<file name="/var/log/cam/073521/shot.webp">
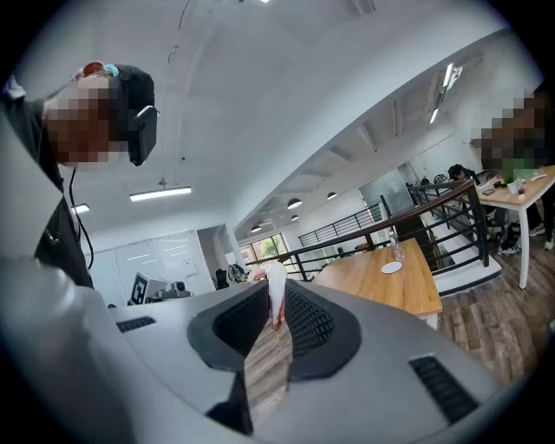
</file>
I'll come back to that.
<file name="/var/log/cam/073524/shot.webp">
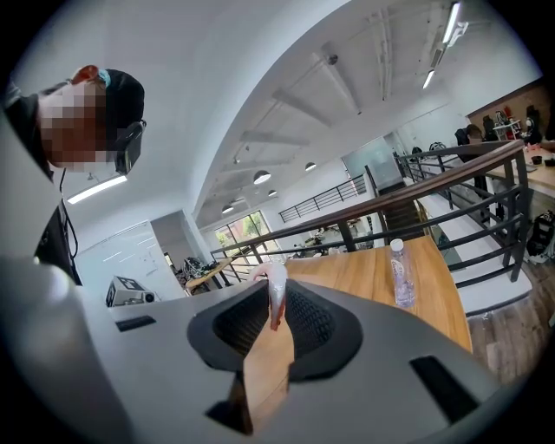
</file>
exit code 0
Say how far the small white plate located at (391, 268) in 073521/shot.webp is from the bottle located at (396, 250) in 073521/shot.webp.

Approximately 0.11 m.

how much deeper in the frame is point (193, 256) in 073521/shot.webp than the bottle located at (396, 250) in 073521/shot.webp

Approximately 1.66 m.

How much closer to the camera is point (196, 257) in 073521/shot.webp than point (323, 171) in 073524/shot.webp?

2.57 m.

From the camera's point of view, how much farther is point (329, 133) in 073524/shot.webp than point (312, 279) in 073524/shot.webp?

Approximately 3.11 m.

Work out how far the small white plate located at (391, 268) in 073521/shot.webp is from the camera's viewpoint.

Approximately 0.59 m.

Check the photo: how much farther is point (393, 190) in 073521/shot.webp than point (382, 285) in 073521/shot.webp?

Approximately 3.36 m.

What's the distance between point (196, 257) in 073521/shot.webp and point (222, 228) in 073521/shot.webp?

Approximately 0.98 m.

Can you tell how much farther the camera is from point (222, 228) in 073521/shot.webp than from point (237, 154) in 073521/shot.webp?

Approximately 0.78 m.

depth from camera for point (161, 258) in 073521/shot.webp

Approximately 1.93 m.

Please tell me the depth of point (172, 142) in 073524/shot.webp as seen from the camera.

Approximately 1.59 m.

